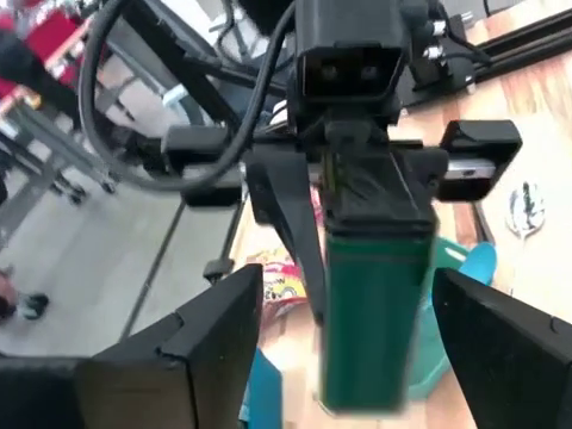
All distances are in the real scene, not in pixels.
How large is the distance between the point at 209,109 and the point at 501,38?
1.632 feet

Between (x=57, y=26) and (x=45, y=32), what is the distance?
10.4cm

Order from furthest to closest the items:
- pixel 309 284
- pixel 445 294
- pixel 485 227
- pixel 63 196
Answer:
pixel 63 196 > pixel 485 227 > pixel 309 284 > pixel 445 294

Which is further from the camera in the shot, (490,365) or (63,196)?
(63,196)

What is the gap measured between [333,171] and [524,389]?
82mm

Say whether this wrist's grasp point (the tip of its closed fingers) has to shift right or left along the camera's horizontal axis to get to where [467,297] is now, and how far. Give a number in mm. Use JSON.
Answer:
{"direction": "right", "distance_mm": 21}

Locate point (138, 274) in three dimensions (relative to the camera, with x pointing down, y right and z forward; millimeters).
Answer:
(361, -876, 2381)

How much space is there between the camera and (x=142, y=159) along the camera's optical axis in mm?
817

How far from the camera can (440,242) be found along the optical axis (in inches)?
15.44

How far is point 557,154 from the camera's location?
1.404ft

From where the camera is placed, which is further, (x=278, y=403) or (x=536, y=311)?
(x=278, y=403)

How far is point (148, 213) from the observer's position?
2829mm

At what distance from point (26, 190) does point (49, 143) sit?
1.424 feet

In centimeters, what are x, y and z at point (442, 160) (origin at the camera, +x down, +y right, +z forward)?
(-2.6, 7.7, 18.3)

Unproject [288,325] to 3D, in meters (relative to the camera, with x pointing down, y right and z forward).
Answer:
(0.143, 0.005, 0.496)

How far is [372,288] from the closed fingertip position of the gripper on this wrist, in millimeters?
7

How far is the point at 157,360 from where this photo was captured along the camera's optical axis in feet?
0.193

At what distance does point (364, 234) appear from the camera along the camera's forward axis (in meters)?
0.102

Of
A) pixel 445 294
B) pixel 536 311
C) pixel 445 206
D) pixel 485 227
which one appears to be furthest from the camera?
pixel 445 206

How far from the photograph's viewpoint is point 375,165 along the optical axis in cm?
12.6

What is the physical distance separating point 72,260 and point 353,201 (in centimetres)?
332.4

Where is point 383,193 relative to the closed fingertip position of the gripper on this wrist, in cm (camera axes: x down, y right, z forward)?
(-2.5, 1.0, 0.4)

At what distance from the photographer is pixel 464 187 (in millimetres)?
219

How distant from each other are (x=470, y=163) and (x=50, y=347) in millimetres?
2779

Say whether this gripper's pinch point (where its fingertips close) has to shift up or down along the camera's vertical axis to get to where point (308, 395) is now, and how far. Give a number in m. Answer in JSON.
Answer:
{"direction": "down", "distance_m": 0.181}

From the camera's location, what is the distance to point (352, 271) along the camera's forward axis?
106 mm

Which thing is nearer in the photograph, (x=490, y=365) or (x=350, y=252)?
(x=490, y=365)
